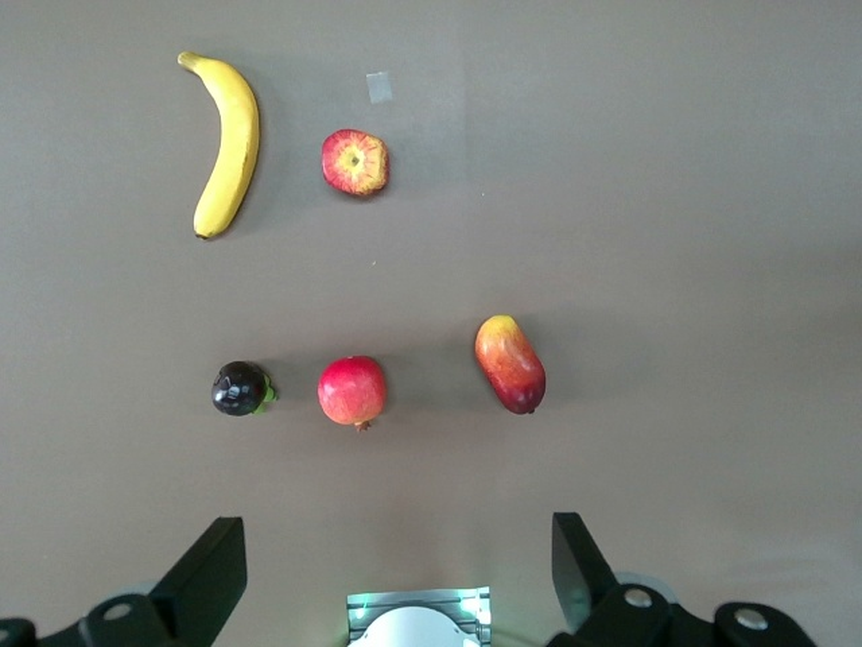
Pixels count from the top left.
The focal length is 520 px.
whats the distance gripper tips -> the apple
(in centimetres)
About 43.6 centimetres.
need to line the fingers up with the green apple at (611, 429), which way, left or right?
Can't see any green apple.
